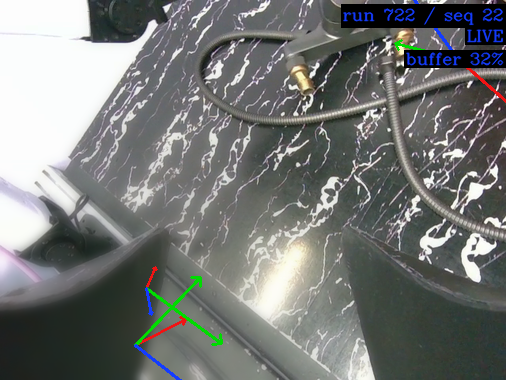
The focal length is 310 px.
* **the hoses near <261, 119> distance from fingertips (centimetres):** 34.7
